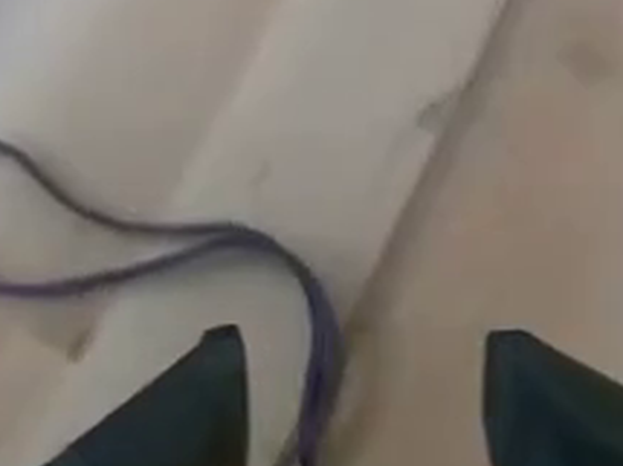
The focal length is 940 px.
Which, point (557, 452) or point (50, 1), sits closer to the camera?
point (557, 452)

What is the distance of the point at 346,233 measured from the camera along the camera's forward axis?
0.523ft

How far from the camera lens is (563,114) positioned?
157 millimetres

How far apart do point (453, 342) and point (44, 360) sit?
7.1 centimetres

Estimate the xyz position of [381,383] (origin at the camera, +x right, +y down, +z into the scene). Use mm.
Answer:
(11, 25, 155)

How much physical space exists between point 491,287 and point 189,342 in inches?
2.02

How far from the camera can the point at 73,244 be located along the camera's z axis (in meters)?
0.166

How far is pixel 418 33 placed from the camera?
0.162 metres

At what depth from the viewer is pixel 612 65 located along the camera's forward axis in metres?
0.156

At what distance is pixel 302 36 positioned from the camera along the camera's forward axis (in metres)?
0.165

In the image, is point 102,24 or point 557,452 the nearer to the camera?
point 557,452

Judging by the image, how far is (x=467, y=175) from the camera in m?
0.158

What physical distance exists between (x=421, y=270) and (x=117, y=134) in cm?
5.9

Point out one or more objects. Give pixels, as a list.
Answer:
- dark band [108, 256]

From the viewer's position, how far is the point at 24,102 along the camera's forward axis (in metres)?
0.171

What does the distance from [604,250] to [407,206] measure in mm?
32

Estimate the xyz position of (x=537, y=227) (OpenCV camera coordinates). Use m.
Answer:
(0.037, -0.001, 0.155)

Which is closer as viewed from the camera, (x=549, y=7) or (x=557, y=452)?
(x=557, y=452)
